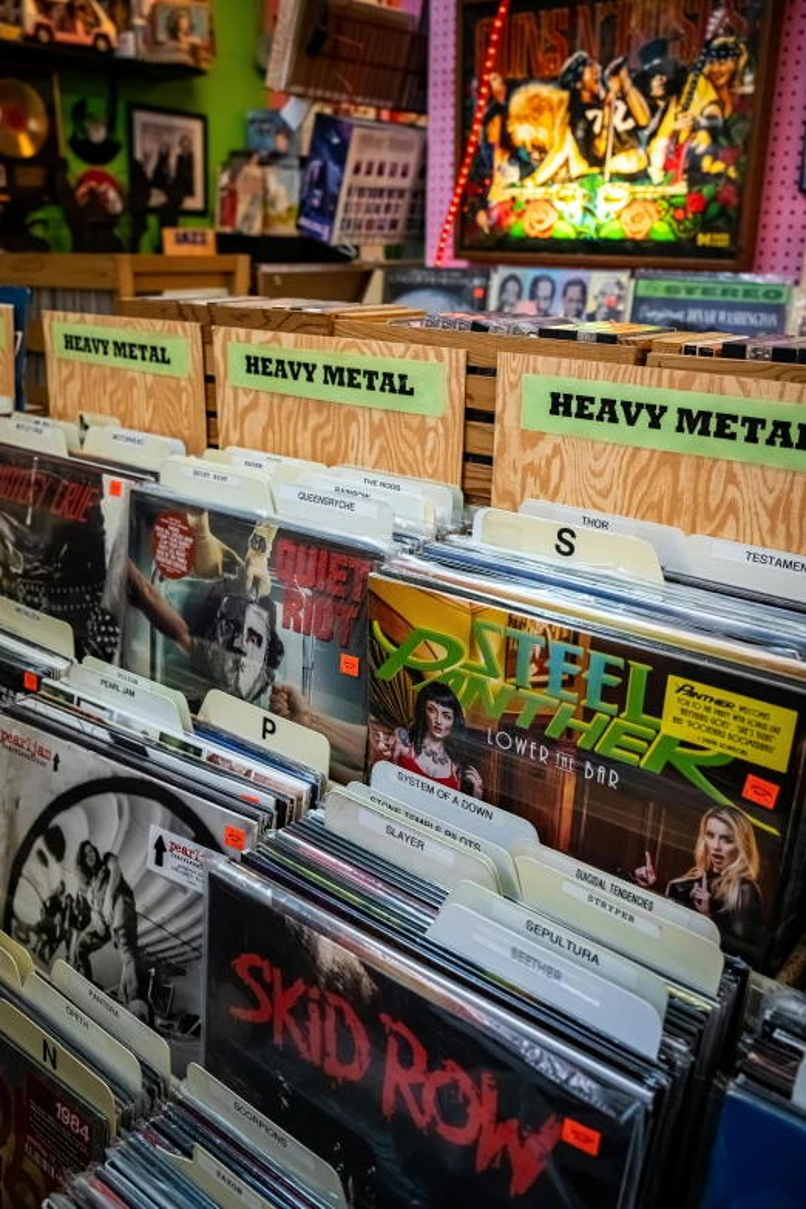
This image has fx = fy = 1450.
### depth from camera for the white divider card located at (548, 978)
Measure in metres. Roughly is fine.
0.94 metres

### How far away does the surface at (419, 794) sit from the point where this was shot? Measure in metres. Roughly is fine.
1.10 metres

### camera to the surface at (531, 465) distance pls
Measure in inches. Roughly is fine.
48 inches

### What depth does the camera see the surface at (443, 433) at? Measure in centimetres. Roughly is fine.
126 centimetres

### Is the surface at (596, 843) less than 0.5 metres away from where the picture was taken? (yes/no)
no

